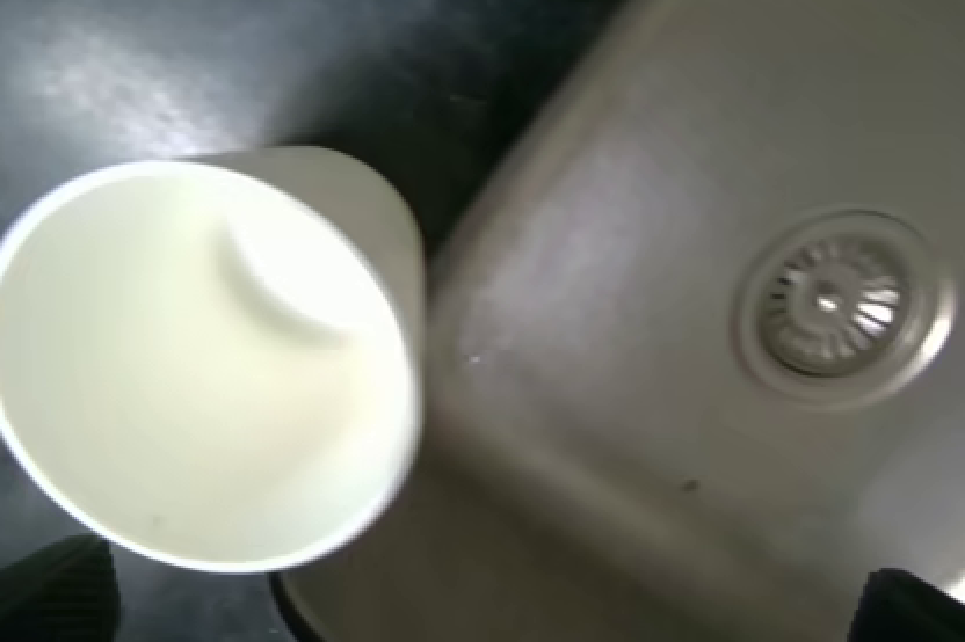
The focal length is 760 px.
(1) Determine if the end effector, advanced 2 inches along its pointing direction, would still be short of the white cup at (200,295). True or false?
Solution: true
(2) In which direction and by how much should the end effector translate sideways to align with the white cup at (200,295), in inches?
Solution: left 2.8 inches
